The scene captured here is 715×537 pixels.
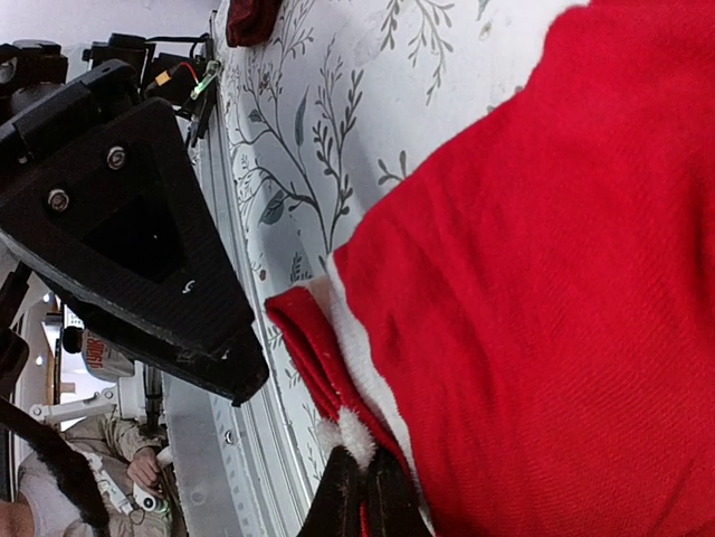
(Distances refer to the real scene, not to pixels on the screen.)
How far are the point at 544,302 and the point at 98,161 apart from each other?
0.381 ft

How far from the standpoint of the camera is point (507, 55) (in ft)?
0.243

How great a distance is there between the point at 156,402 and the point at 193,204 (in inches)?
32.39

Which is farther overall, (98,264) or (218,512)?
(218,512)

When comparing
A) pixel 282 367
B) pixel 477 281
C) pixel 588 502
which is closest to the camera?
pixel 588 502

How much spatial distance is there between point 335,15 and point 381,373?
149mm

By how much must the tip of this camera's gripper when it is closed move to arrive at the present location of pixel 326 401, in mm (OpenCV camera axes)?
(-10, -17, 3)

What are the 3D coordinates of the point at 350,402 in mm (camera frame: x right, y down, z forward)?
(-2, 33, 88)

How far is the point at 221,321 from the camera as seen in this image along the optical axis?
0.084m

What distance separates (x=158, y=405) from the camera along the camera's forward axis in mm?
741

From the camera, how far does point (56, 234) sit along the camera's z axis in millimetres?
77

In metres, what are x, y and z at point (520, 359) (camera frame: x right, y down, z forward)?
(0.027, 0.016, 0.058)

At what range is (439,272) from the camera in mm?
76

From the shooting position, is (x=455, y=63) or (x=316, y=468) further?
(x=316, y=468)

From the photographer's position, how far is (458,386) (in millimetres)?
67

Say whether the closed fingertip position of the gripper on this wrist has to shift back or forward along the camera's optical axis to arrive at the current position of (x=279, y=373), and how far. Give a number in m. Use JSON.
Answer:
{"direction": "forward", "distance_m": 0.071}

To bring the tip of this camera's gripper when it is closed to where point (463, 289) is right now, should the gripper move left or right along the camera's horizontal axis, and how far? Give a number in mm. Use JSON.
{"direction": "right", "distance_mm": 18}

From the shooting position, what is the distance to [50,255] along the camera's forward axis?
75 millimetres

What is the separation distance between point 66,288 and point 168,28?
2.093ft

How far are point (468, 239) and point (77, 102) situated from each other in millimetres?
115

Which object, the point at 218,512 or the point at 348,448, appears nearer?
the point at 348,448

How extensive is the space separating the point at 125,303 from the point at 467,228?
78 millimetres

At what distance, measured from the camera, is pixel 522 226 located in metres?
0.061

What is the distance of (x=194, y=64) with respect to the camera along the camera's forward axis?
0.365 meters

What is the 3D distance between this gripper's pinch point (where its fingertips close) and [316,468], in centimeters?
5.3

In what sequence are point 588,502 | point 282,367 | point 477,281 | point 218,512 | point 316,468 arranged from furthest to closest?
point 218,512 > point 282,367 > point 316,468 > point 477,281 > point 588,502

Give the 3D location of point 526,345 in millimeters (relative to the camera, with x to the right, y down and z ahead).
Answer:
(28, 13, 58)
